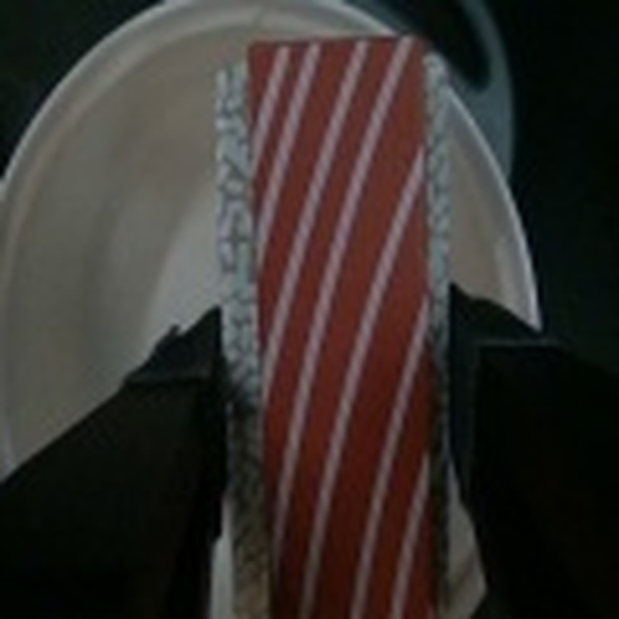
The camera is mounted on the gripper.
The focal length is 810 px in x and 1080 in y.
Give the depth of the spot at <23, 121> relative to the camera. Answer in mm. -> About 217 millimetres
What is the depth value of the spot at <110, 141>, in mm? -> About 179 millimetres
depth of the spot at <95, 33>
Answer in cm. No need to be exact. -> About 22 centimetres
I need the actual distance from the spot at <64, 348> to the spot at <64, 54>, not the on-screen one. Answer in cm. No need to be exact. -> About 6 centimetres
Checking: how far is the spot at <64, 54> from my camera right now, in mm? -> About 216 millimetres
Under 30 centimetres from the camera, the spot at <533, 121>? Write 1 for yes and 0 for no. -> 1
